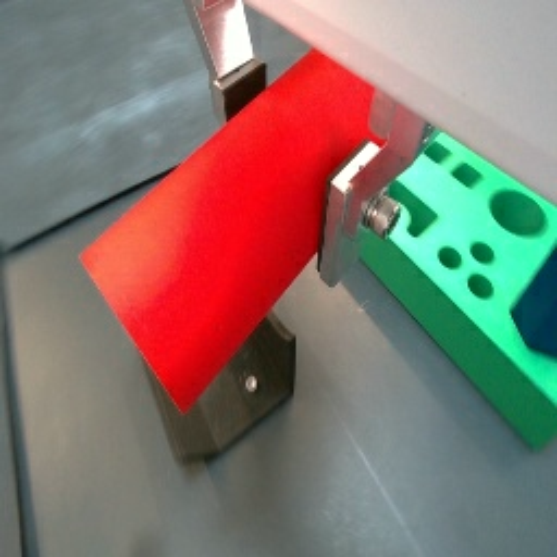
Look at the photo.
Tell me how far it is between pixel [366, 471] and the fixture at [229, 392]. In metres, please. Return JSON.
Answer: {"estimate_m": 0.125}
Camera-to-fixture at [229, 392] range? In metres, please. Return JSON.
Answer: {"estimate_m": 0.304}
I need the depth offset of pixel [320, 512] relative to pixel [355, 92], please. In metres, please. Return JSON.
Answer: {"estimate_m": 0.123}
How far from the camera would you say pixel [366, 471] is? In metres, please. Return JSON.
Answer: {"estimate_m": 0.275}
